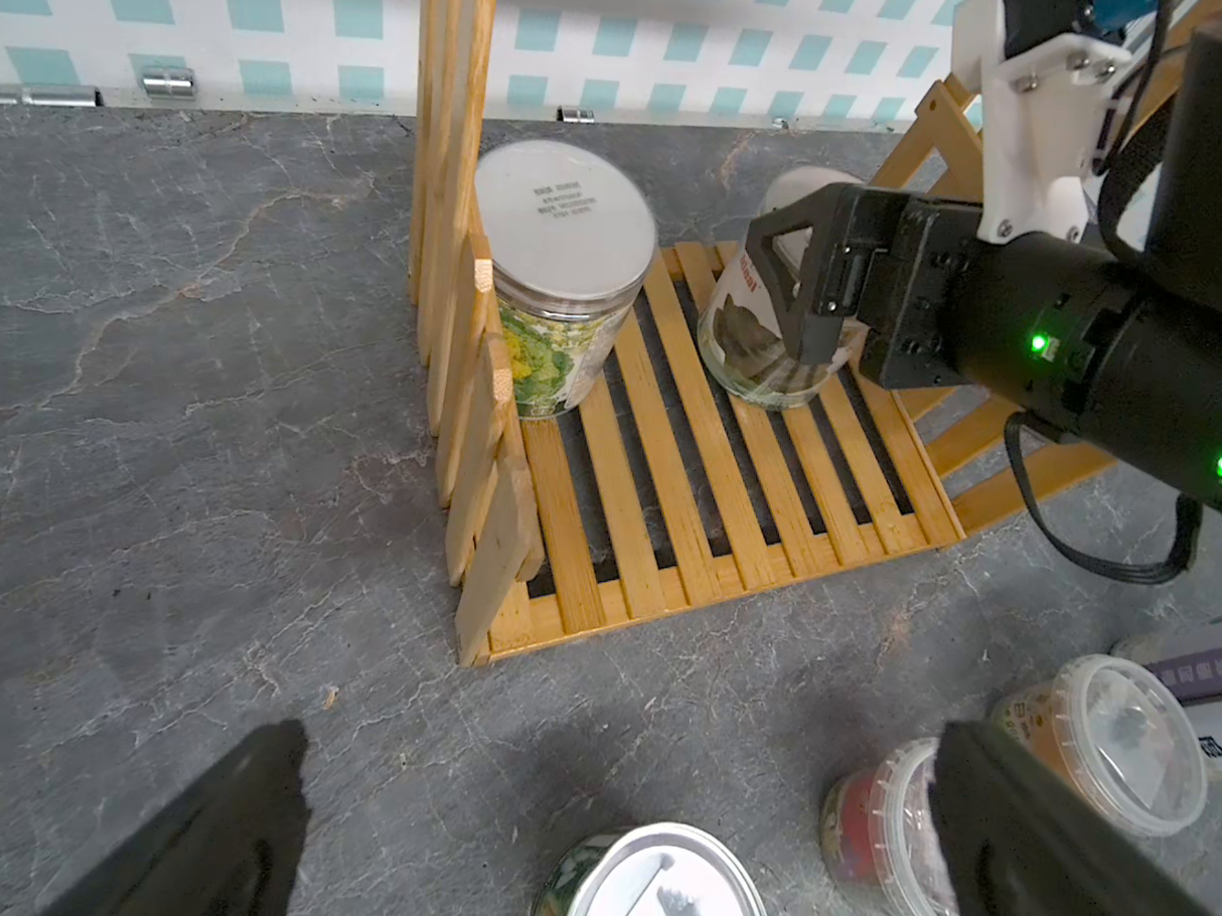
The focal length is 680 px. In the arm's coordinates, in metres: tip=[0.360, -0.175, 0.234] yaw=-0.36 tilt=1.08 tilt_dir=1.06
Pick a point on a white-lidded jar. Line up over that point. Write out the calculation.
White-lidded jar: at (566, 216)
Where the gripper would land: (468, 835)
Error right in the picture ≈ 0.006 m
Error up in the picture ≈ 0.204 m
Picture right, in the arm's axes = (cos(yaw), sin(yaw)) = (cos(-0.36), sin(-0.36)) = (0.936, -0.352)
Picture up, in the arm's axes = (-sin(yaw), cos(yaw)) = (0.352, 0.936)
Move = error right × picture right + error up × picture up = 0.006 × (0.936, -0.352) + 0.204 × (0.352, 0.936) = (0.077, 0.189) m
Target = tip + move = (0.360, -0.175) + (0.077, 0.189) = (0.437, 0.014) m
Length of the move = √(0.077² + 0.189²) = 0.204 m
Lined up before the move (within 0.02 m)? 0.204 ≥ 0.02, so no
